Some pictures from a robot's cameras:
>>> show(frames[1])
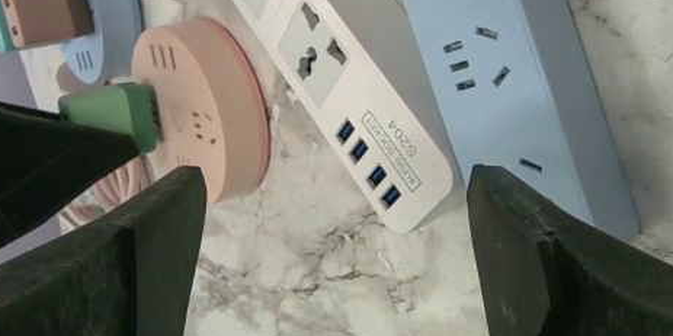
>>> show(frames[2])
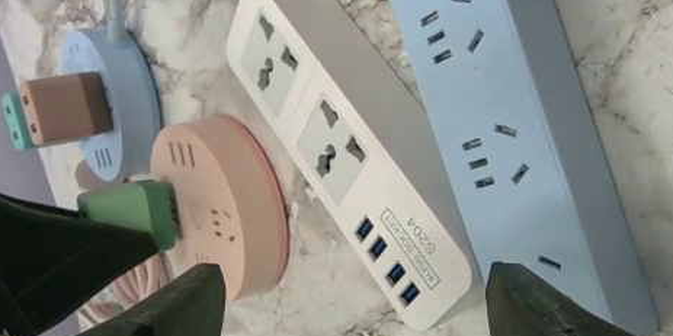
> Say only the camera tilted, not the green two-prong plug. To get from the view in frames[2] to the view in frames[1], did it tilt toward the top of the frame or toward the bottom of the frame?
toward the bottom of the frame
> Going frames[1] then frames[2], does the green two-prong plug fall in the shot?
yes
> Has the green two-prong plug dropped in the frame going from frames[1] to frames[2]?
yes
